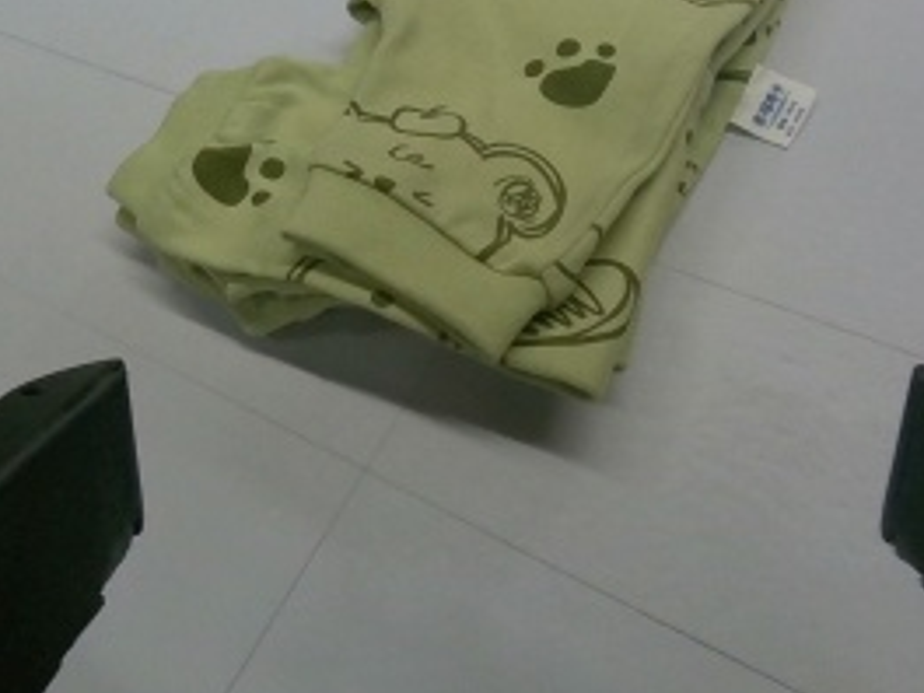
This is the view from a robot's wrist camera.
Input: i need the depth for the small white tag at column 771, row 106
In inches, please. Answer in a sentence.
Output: Looking through the camera, the small white tag at column 771, row 106 is about 9.5 in away.
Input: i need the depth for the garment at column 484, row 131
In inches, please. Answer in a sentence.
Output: Looking through the camera, the garment at column 484, row 131 is about 8.5 in away.
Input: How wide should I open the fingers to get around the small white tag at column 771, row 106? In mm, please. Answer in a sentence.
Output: To fit around the small white tag at column 771, row 106, the fingers should spread 20 mm.
